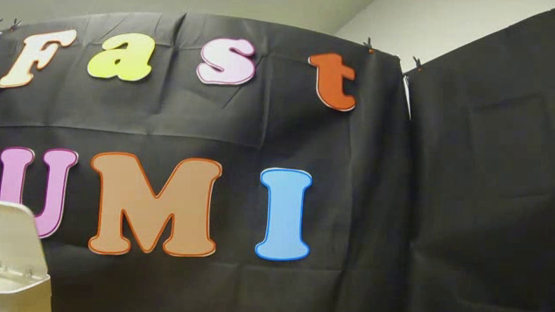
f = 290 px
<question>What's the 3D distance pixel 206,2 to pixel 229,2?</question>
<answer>Estimated: 18.8 cm.</answer>
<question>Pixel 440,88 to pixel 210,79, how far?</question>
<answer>90.0 cm or so.</answer>
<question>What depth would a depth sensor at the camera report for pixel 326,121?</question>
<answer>The depth is 96.9 cm.</answer>
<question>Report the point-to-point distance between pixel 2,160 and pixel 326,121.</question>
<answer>About 107.6 cm apart.</answer>
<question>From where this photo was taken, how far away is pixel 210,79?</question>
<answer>Maybe 91.0 cm.</answer>
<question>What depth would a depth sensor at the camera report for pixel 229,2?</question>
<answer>Roughly 208.6 cm from the viewpoint.</answer>
